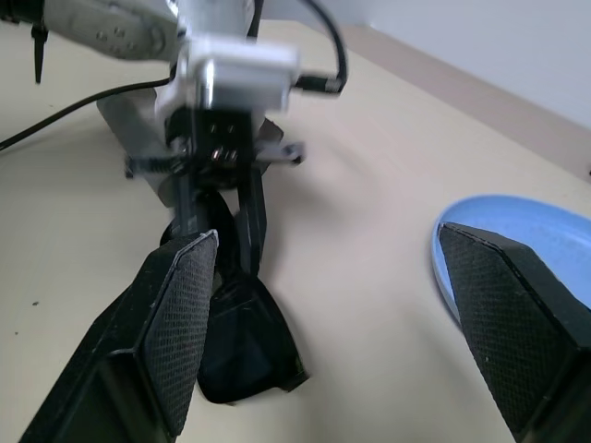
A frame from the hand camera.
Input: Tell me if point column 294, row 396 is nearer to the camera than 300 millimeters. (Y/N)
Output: Y
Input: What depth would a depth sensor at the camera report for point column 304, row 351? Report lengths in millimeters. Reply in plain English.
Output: In camera coordinates, point column 304, row 351 has a depth of 189 millimeters.
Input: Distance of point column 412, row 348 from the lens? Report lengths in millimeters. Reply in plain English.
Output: The distance between the camera and point column 412, row 348 comes out to 201 millimeters.
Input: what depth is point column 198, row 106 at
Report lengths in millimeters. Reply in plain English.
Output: Point column 198, row 106 appears at a camera distance of 171 millimeters.
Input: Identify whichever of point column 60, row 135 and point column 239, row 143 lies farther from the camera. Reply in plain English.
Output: Out of point column 60, row 135 and point column 239, row 143, the one further from the camera is point column 60, row 135.
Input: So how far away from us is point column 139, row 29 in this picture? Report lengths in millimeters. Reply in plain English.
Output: Point column 139, row 29 has a depth from the camera of 212 millimeters.
